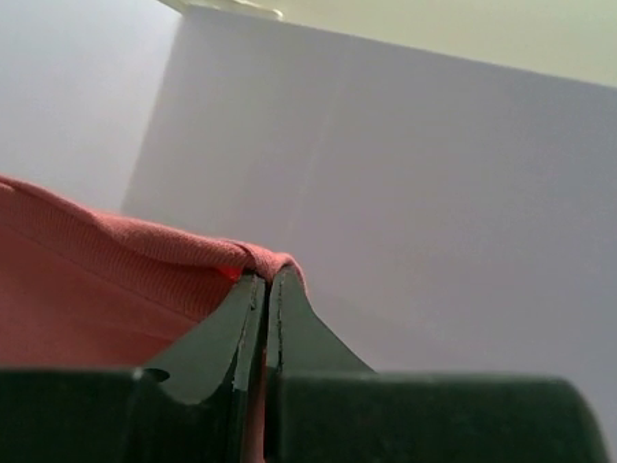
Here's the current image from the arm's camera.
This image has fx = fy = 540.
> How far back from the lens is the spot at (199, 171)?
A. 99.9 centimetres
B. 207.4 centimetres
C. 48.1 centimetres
A.
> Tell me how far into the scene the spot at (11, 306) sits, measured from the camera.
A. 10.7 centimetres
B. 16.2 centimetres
B.
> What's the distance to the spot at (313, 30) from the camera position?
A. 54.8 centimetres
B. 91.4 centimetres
B.
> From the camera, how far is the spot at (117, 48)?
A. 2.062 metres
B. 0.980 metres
B.
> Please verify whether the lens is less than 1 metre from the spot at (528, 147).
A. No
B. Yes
B.
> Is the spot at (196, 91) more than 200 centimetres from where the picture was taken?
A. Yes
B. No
B.
